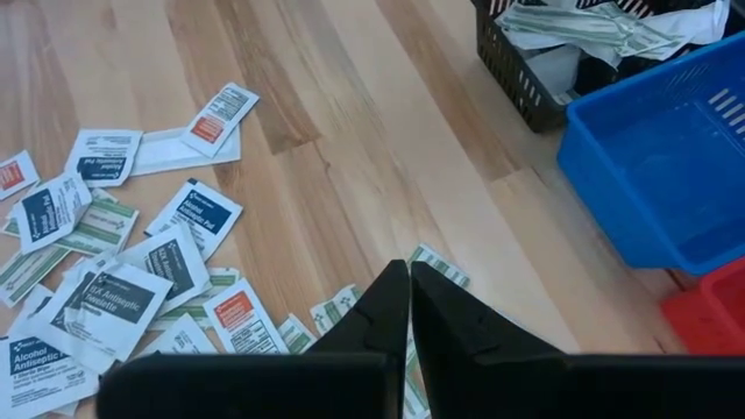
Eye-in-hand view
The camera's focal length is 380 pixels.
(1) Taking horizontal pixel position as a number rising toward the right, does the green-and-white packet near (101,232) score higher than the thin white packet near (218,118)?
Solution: No
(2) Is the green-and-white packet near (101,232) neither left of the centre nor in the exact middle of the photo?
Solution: No
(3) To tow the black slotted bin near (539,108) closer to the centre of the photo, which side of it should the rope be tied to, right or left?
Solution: Left
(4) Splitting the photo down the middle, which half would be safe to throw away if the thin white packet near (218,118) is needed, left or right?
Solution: Right
